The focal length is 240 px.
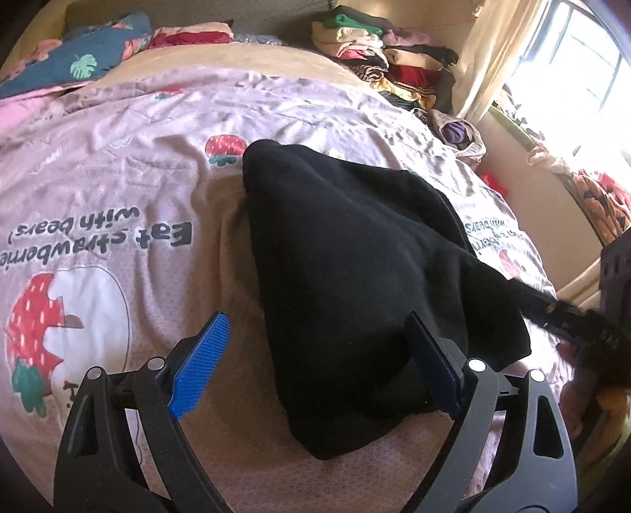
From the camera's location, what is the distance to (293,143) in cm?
29.6

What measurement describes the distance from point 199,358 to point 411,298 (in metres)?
0.11

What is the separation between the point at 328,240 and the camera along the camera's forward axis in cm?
13.9

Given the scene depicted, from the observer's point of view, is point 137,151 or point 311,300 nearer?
point 311,300

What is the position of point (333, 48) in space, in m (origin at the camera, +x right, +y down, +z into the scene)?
(0.112, -1.222, 1.083)

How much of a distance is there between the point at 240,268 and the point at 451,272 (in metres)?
0.15

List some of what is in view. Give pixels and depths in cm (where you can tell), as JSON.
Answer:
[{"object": "small black garment", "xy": [355, 257], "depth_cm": 13.7}, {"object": "pink strawberry bedspread", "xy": [118, 166], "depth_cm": 18.8}, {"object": "blue floral pillow", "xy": [87, 55]}]

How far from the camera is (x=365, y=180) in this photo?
211 mm

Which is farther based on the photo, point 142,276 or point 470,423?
point 142,276

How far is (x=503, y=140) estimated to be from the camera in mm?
1132

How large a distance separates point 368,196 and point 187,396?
0.613 feet

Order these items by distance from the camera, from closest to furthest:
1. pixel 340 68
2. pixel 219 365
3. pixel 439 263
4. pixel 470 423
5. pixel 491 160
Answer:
pixel 470 423
pixel 219 365
pixel 439 263
pixel 340 68
pixel 491 160

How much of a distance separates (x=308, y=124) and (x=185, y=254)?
0.29m

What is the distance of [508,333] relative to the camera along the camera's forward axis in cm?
11.9

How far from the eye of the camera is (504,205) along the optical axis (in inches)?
16.23

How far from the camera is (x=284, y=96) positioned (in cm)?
41.4

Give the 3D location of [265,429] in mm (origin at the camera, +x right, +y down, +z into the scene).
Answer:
(-28, 100, 107)

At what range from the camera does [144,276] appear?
0.14 metres
